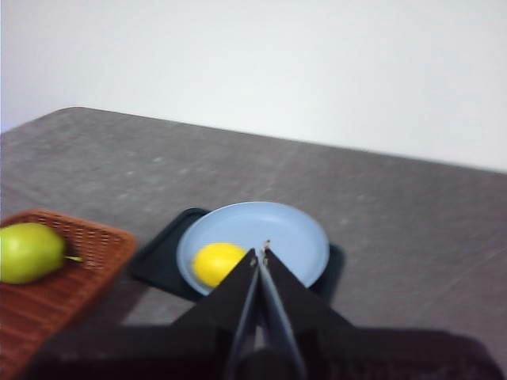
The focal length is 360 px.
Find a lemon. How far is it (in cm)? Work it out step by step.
Position in the image: (215, 259)
Opposite edges: (198, 278), (231, 243)
Apparent span = √((231 − 198)² + (278 − 243)²) = 48 px
Real span ≈ 5.7 cm
Distance from the camera = focal length × real span / apparent span = 360 × 5.7 / 48 = 42.8 cm
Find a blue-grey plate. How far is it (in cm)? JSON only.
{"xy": [245, 225], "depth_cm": 53.9}
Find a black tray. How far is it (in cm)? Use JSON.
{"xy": [152, 265], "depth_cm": 48.4}
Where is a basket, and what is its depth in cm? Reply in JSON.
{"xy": [40, 308], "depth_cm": 41.4}
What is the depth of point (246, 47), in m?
0.768
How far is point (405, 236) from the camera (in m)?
0.545
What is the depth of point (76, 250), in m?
0.472
